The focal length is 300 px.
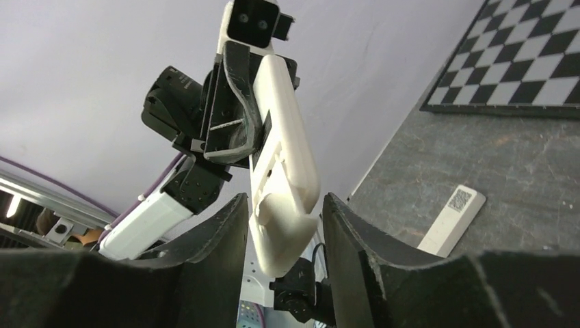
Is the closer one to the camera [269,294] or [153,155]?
[269,294]

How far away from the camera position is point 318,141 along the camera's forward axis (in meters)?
0.75

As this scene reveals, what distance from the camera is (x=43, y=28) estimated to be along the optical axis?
610 mm

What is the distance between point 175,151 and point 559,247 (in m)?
0.71

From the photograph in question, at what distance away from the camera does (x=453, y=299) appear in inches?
1.32

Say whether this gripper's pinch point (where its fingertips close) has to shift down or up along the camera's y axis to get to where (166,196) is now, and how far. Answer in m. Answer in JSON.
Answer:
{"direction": "down", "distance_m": 0.022}

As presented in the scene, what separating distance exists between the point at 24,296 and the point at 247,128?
0.16 meters

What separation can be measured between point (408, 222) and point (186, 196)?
1.176ft

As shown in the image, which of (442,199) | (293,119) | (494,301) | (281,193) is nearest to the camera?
(494,301)

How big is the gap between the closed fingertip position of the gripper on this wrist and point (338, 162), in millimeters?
640

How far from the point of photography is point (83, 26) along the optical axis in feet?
2.02

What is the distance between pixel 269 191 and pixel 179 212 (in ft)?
0.91

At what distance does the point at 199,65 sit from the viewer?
66.5 cm

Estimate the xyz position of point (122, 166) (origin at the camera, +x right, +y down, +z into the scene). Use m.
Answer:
(-0.411, 0.003, 0.726)

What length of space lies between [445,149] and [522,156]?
13.7cm

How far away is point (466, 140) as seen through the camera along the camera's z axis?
46.7 centimetres

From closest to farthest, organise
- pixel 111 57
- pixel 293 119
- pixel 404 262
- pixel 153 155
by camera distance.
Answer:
1. pixel 404 262
2. pixel 293 119
3. pixel 111 57
4. pixel 153 155

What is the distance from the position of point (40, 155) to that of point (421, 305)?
898 mm

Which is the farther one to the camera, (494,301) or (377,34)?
(377,34)

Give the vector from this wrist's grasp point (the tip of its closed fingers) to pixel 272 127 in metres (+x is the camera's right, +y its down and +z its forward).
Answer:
(-0.007, -0.037, 0.009)

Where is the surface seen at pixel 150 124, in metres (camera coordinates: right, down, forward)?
(-0.154, -0.045, 0.328)

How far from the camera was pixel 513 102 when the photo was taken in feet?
1.30

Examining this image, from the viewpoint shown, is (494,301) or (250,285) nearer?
(494,301)

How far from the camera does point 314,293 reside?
48.1 centimetres

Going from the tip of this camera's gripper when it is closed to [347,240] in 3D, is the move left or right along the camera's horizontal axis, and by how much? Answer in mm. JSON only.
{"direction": "right", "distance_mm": 19}

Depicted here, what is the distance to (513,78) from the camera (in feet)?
1.36

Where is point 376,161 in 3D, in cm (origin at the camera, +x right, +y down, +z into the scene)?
(20.4, -0.8, 68.6)
